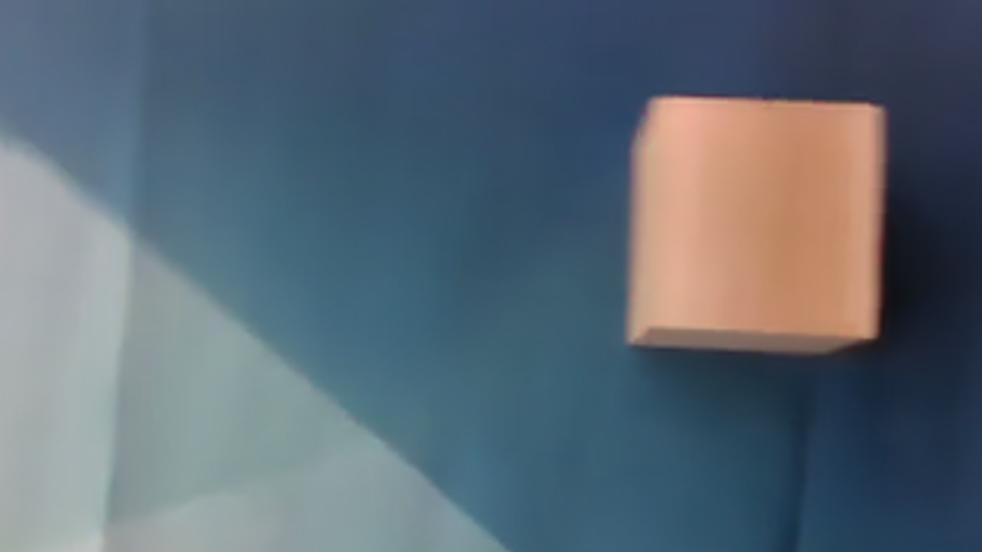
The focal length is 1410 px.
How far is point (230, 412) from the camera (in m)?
0.430
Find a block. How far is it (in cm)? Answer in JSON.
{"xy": [757, 174], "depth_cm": 37.3}
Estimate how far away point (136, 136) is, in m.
0.431
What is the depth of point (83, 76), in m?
0.431
